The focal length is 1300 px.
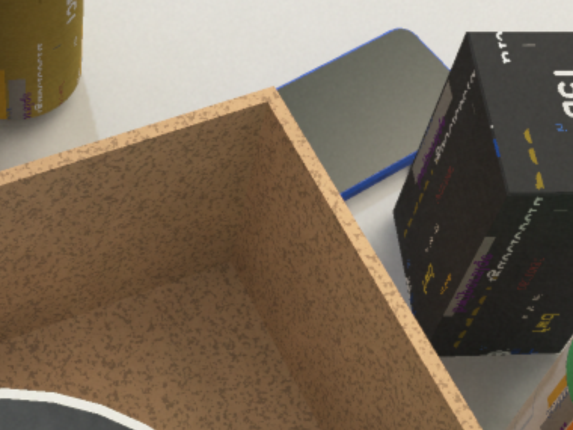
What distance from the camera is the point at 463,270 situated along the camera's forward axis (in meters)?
0.519

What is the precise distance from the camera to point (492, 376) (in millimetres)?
578

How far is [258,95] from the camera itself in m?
0.490

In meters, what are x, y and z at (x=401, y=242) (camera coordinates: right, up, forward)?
(0.053, -0.013, 0.603)

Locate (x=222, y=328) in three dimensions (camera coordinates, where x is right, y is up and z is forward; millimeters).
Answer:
(-28, -50, 566)

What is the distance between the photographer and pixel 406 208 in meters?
0.595

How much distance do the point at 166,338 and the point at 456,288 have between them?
12.6 centimetres

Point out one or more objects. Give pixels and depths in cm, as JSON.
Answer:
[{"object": "box", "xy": [528, 190], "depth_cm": 47.3}]

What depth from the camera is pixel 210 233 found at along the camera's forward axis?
554mm

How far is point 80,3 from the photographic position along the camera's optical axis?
0.577m

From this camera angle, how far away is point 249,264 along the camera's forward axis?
564 mm

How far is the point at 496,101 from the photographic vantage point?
494mm
